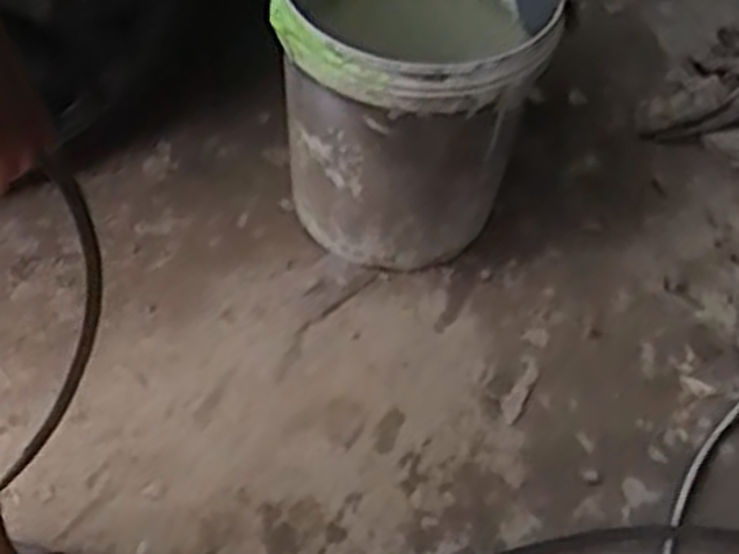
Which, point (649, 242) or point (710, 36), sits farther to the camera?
point (710, 36)

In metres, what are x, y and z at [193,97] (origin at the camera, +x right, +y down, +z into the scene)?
(-0.233, -0.237, 1.415)

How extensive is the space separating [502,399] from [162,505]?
16.75 inches

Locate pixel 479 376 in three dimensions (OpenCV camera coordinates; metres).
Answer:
(0.133, 0.122, 1.330)

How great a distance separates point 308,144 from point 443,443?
0.397 m

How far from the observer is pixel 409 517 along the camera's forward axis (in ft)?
3.979

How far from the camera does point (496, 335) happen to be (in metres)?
1.394

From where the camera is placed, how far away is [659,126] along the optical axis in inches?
63.87

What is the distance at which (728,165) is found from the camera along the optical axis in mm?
1576

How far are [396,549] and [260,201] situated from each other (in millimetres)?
548

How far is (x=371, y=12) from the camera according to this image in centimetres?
142.8

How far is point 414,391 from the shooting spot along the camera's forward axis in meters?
1.303

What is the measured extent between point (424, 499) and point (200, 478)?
257mm

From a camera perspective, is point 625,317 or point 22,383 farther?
point 625,317

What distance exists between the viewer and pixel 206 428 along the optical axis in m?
1.257

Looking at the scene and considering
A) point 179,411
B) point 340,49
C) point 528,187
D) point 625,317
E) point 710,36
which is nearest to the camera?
point 340,49

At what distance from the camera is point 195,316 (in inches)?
53.50

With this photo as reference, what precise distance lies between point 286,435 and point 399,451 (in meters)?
0.133

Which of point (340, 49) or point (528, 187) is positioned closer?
point (340, 49)

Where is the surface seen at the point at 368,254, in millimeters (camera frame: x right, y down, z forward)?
(-3, -30, 1418)

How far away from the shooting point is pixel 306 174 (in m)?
1.369

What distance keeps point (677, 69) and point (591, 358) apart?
1.952 ft

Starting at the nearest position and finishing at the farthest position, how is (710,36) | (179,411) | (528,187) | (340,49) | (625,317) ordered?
(340,49) → (179,411) → (625,317) → (528,187) → (710,36)
